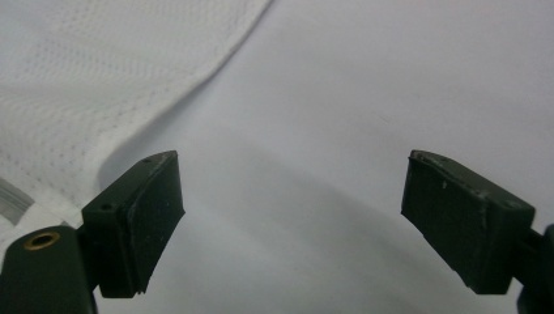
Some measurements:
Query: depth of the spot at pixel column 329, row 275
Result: Looking through the camera, the spot at pixel column 329, row 275 is about 12.3 centimeters away.
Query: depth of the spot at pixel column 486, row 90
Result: Looking through the camera, the spot at pixel column 486, row 90 is about 14.9 centimeters away.
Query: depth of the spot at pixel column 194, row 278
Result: Looking through the camera, the spot at pixel column 194, row 278 is about 13.1 centimeters away.
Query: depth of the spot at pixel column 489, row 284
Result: Looking through the camera, the spot at pixel column 489, row 284 is about 7.0 centimeters away.
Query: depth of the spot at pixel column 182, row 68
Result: Looking through the camera, the spot at pixel column 182, row 68 is about 18.3 centimeters away.
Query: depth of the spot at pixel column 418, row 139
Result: Looking through the camera, the spot at pixel column 418, row 139 is about 14.3 centimeters away.
